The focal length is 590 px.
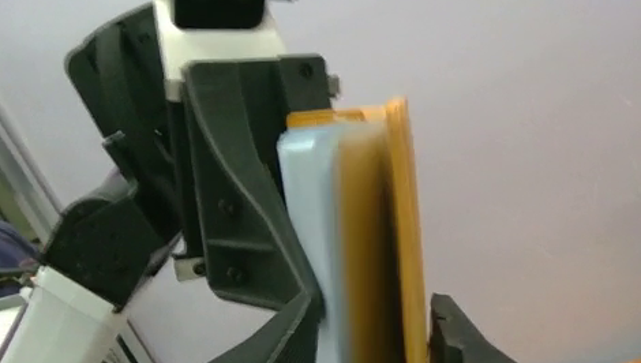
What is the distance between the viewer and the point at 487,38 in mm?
640

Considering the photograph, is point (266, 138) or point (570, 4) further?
point (570, 4)

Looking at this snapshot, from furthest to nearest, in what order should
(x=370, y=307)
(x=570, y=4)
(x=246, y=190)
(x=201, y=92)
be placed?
(x=570, y=4) > (x=201, y=92) > (x=246, y=190) > (x=370, y=307)

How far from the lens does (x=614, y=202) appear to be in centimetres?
67.1

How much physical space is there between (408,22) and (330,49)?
8.9 centimetres

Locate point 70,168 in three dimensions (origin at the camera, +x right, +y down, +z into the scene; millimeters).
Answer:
(-279, -13, 706)

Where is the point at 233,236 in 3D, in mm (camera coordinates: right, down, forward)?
(-34, 23, 243)

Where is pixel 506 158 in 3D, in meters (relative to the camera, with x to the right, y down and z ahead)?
(0.218, -0.027, 0.670)

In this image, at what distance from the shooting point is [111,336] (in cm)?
39.2

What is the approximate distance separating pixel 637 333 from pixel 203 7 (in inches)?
27.24

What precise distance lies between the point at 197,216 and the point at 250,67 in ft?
0.226

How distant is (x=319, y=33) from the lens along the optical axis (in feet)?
2.140

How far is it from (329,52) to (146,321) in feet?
1.309

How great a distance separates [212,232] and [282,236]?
0.053 metres

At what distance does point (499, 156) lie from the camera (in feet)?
2.198

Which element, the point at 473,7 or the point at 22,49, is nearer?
the point at 473,7

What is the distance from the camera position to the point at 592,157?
26.02 inches

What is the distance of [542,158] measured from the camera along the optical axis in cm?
66.6

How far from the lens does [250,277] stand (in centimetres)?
23.9

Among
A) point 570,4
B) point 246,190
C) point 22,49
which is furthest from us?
point 22,49

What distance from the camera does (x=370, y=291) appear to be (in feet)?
0.459

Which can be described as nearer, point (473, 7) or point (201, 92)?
point (201, 92)

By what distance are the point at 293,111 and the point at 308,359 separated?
150mm
